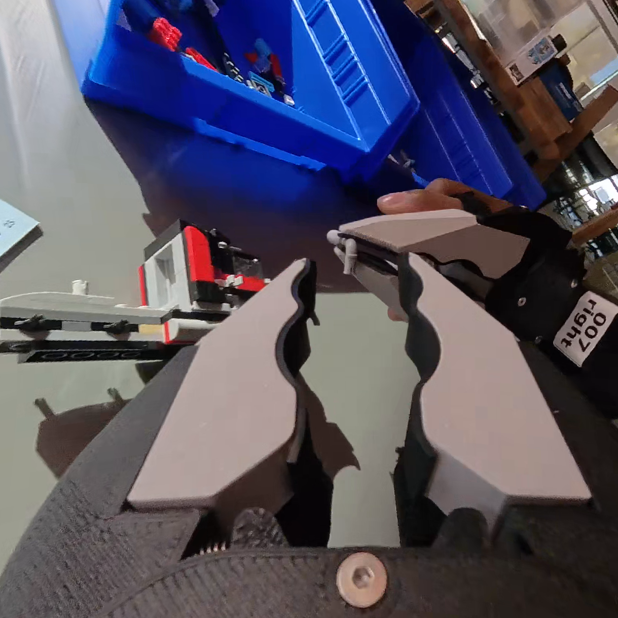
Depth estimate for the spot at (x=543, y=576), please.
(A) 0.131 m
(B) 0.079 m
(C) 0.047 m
(C) 0.047 m
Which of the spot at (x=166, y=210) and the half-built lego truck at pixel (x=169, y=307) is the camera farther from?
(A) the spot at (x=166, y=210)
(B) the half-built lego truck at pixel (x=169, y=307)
(A) the spot at (x=166, y=210)
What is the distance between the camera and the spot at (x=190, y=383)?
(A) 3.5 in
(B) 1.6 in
(A) 3.5 in
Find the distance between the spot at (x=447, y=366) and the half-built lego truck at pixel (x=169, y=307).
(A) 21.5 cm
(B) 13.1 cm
(B) 13.1 cm
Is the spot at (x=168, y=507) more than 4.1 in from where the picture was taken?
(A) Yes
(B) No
(B) No
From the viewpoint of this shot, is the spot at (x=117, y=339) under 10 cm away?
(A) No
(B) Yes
(A) No
